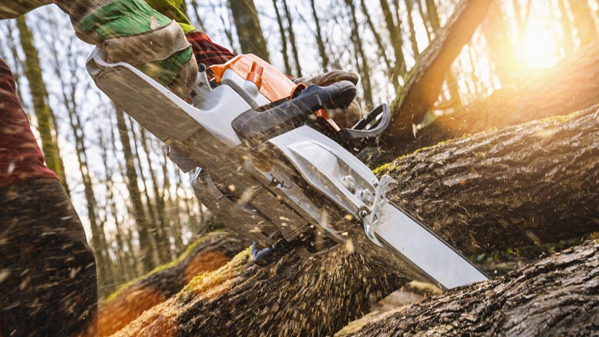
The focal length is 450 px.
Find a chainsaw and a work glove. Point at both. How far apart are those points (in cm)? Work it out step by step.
Chainsaw: at (281, 160), depth ~ 57.0 cm
Work glove: at (338, 114), depth ~ 67.8 cm
Offset across the image ~ 10.9 cm
Depth offset = 67.8 - 57.0 = 10.8 cm
Straight-line distance = sqrt(offset across the image**2 + depth offset**2) = sqrt(10.9**2 + 10.8**2) = 15.3 cm
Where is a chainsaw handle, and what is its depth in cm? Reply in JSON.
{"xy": [292, 111], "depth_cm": 59.7}
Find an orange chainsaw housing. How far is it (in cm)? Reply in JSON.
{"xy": [265, 80], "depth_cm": 62.5}
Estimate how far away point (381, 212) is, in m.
0.594
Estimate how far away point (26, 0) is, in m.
0.511
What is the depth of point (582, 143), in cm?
66.9
